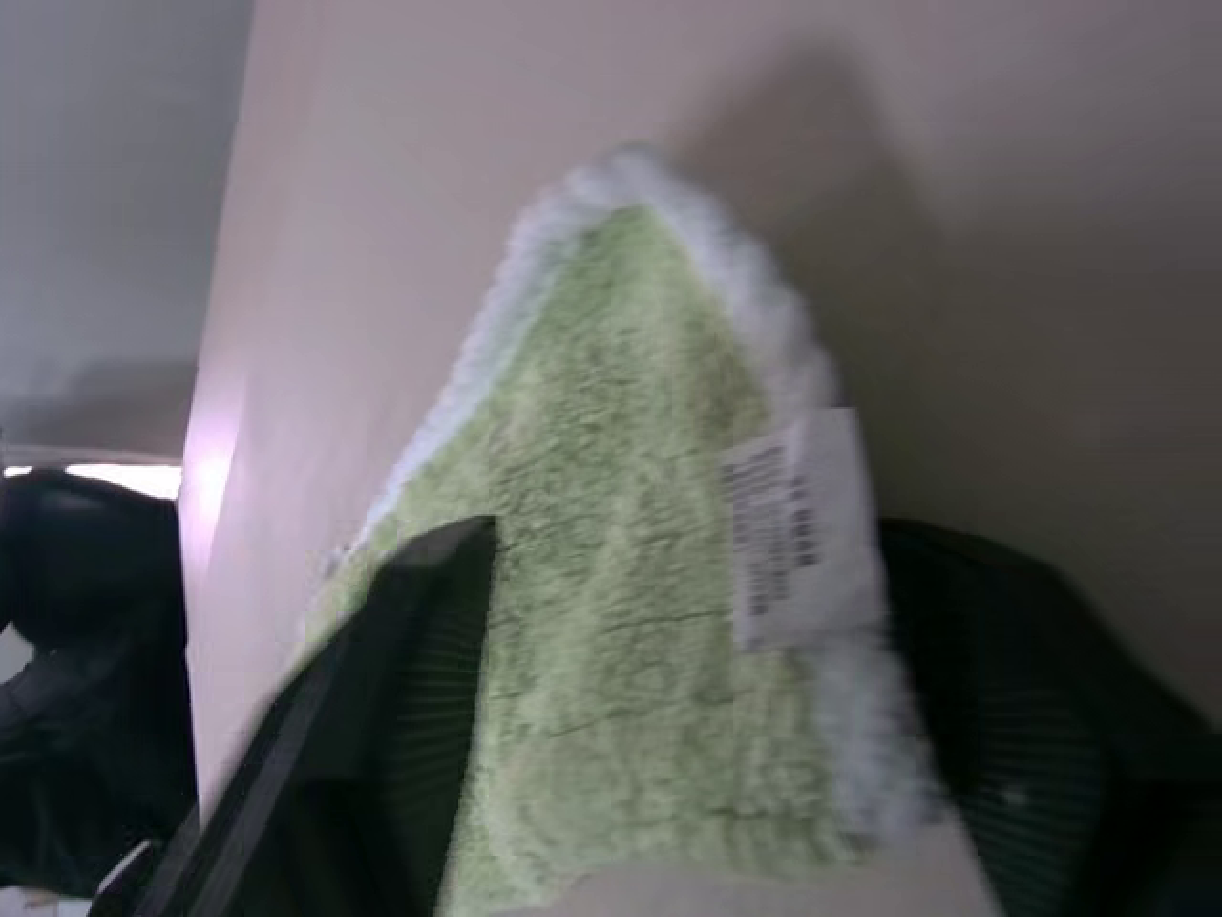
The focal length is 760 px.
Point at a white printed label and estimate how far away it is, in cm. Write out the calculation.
Position in the image: (808, 568)
Endpoints: (792, 424), (812, 641)
Apparent size = sqrt((812 - 792)**2 + (641 - 424)**2) = 218 px
Real size ~ 2.3 cm
Depth = focal length * real size / apparent size = 760 * 2.3 / 218 = 8.0 cm
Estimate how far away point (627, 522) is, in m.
0.114
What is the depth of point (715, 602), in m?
0.098
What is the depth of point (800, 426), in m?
0.080
